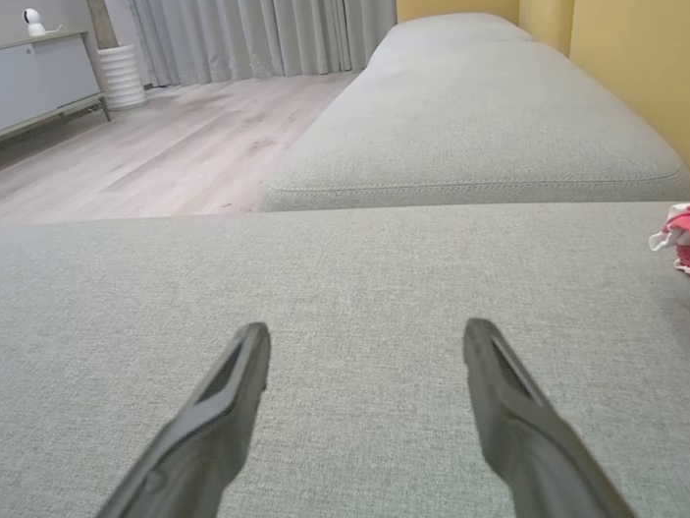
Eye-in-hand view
> The spot at pixel [99, 200] or the spot at pixel [195, 453]: which one is nearer the camera?
The spot at pixel [195, 453].
> The spot at pixel [190, 19] or the spot at pixel [86, 445]: which one is nearer the camera?
The spot at pixel [86, 445].
> The spot at pixel [132, 260] or the spot at pixel [332, 53]: which one is nearer the camera?
The spot at pixel [132, 260].
> Tell me the distance between the camera and the spot at pixel [421, 215]. (Unit: centimeters)
42 cm.
> Estimate the true distance between the spot at pixel [190, 19] and the spot at pixel [195, 453]. (Unit: centimeters)
414 cm.
